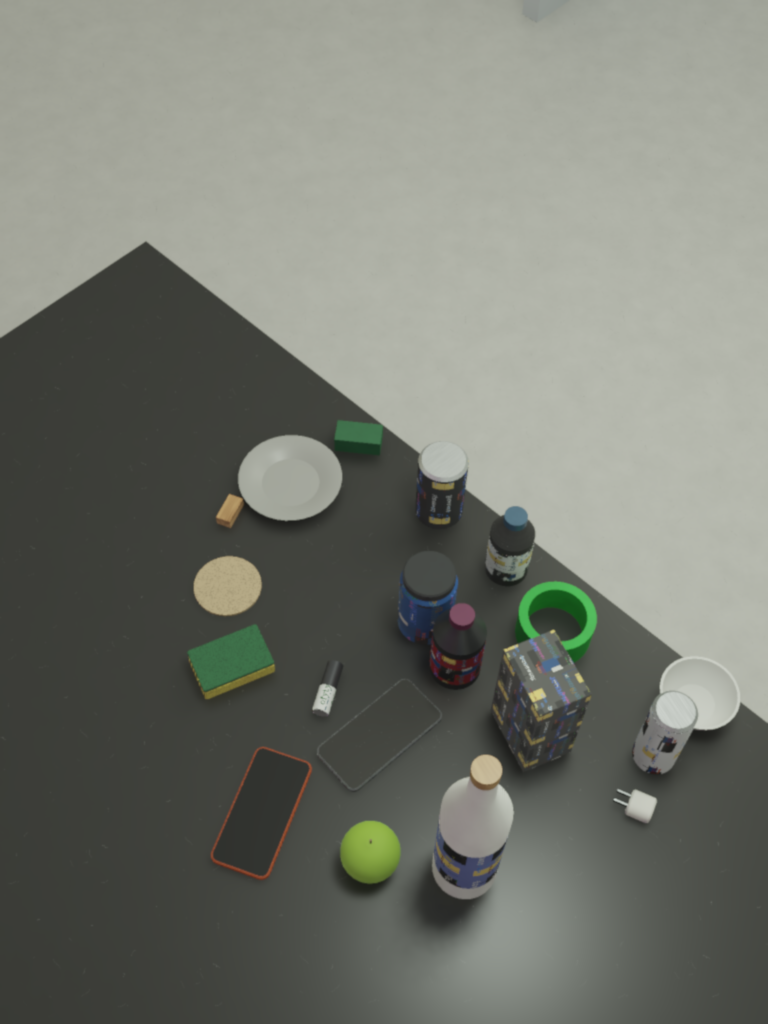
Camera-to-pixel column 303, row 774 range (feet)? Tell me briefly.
Pixel column 303, row 774 sits about 5.0 ft away.
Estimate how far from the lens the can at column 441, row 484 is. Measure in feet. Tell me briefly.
The depth is 5.4 ft.
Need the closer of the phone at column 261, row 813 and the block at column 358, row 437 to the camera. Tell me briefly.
The phone.
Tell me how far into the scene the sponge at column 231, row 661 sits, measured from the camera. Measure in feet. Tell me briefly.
Looks like 5.2 ft.
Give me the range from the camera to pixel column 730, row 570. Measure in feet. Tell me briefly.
The camera is 8.5 ft from pixel column 730, row 570.
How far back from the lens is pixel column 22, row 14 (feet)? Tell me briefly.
The depth is 11.7 ft.
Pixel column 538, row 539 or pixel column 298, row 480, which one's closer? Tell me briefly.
Pixel column 298, row 480 is closer.
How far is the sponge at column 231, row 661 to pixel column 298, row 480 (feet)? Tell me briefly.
I get 1.0 ft.
